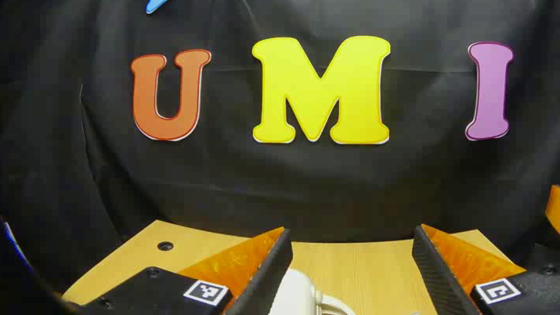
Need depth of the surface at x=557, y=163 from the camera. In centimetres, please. It's about 36.4 cm away.
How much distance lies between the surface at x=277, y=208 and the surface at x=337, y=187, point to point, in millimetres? Looks like 173 mm.
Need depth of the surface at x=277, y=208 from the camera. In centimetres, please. The camera is 64.4 cm from the surface at x=277, y=208.
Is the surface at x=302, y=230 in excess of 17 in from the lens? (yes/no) yes
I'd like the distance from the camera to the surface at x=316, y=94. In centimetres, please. The camera is 55.1 cm from the surface at x=316, y=94.
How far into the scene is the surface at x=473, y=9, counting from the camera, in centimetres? The camera is 38.5 cm from the surface at x=473, y=9.
